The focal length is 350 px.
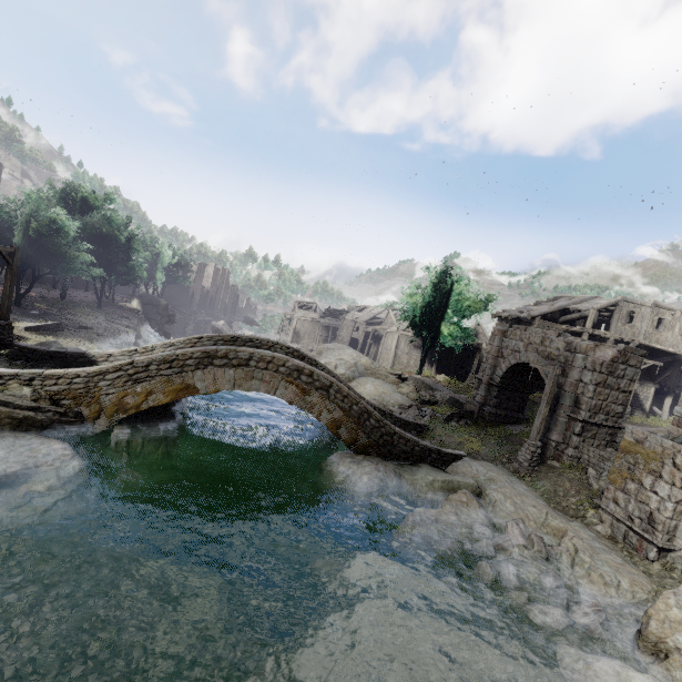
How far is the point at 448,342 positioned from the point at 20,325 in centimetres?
3618

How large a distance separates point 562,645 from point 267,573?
286 inches

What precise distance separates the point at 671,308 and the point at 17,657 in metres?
36.2

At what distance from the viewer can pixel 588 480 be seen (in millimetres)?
14910

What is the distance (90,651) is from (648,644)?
1158 cm

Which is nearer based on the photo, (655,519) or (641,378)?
(655,519)

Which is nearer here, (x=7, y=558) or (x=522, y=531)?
(x=7, y=558)

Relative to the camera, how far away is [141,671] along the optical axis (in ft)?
21.7

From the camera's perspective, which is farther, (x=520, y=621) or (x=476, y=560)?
(x=476, y=560)

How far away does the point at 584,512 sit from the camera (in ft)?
43.7

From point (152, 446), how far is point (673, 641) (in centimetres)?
1582

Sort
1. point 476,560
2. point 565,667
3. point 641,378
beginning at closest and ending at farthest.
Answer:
point 565,667, point 476,560, point 641,378

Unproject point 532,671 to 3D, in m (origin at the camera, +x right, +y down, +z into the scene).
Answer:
(4.19, 7.23, 7.78)

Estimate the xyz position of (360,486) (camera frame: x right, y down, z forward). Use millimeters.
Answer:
(757, 5546, 13498)

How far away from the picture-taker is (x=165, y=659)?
691cm

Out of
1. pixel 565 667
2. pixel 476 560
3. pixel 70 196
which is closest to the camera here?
pixel 565 667

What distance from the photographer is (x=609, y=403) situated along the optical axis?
1687cm

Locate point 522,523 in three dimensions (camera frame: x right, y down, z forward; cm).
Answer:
(651, 657, 1275)

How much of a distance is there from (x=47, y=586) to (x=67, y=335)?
856 inches

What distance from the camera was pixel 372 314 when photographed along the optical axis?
6198 centimetres

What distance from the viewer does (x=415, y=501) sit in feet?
45.2

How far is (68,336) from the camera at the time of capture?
959 inches

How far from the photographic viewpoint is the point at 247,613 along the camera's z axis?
8.21 m
